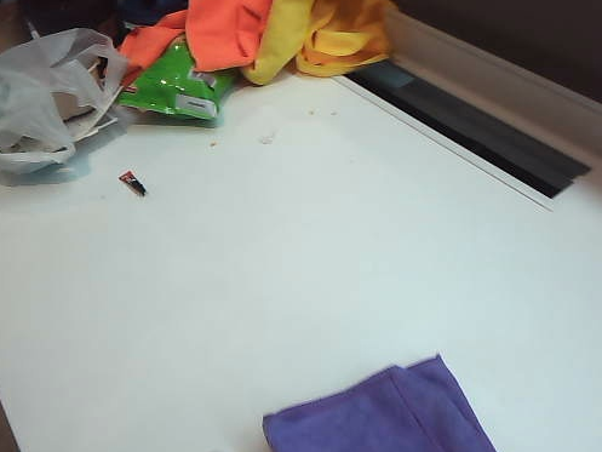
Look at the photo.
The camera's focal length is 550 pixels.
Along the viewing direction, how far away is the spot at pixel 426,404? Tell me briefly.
The depth is 17.2 inches.
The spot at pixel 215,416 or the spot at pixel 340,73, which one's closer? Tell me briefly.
The closer one is the spot at pixel 215,416.
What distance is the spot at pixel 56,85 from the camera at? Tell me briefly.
About 27.3 inches.
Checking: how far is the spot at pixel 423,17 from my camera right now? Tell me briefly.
Close to 30.6 inches.
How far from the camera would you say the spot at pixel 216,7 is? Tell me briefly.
31.2 inches.
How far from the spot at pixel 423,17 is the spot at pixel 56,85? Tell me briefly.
It comes to 19.4 inches.
